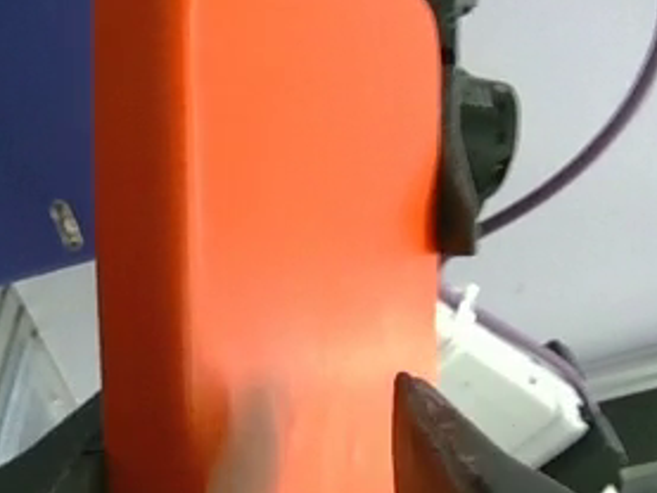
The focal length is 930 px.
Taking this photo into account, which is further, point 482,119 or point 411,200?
point 482,119

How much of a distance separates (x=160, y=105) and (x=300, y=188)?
44 millimetres

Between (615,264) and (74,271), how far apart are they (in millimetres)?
500

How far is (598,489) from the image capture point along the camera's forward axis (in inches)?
21.28

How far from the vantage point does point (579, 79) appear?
31.32 inches

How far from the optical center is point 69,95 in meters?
0.652

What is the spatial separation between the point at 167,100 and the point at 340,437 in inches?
3.57

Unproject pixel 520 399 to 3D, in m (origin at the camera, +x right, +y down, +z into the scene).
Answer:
(0.106, 0.086, 0.523)

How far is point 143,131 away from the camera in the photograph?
4.02 inches

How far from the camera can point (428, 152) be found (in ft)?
0.853

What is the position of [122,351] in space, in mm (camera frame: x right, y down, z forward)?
(-24, 12, 106)

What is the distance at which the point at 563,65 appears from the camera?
31.02 inches

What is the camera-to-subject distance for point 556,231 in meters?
0.845

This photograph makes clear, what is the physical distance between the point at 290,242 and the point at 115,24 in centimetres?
4.8

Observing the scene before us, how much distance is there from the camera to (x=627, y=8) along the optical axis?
0.771m

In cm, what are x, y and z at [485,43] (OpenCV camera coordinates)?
(12.6, -16.5, 77.2)

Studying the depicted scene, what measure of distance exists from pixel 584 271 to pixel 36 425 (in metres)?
0.517

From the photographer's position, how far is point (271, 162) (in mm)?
130

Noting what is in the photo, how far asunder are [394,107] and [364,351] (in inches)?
2.29
